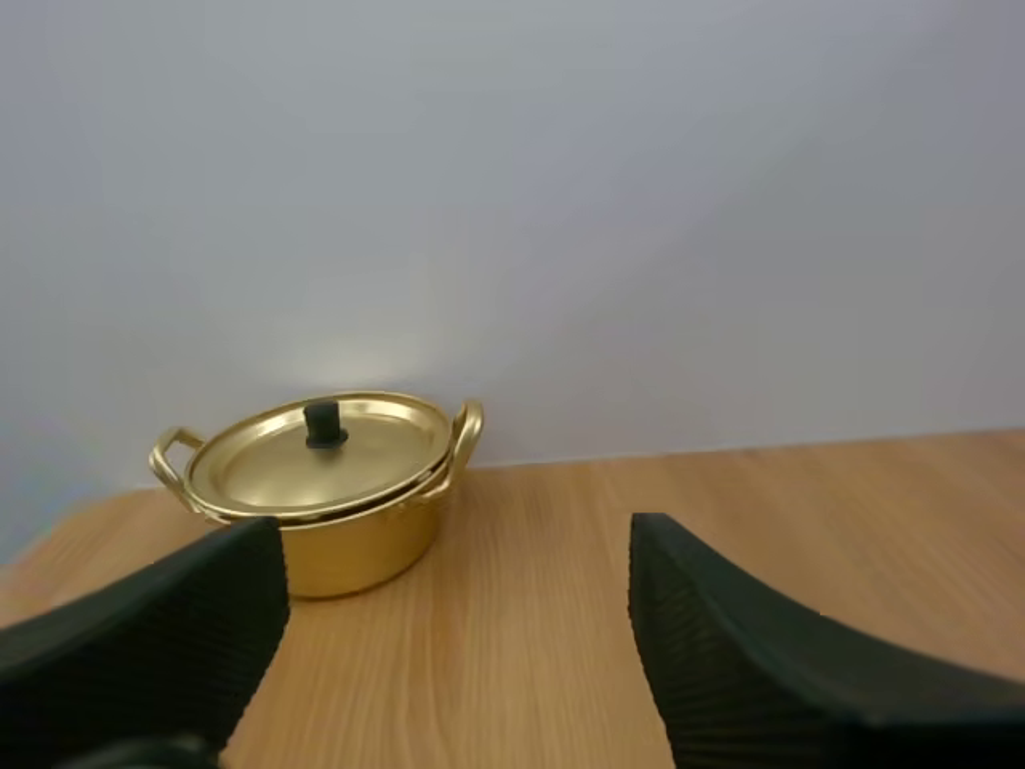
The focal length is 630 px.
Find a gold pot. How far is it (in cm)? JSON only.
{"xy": [327, 519], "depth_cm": 34.4}
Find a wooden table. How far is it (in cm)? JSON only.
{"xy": [801, 479], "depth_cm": 47.4}
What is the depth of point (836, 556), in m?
0.39
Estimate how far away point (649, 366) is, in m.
0.49
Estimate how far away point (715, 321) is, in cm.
48.1
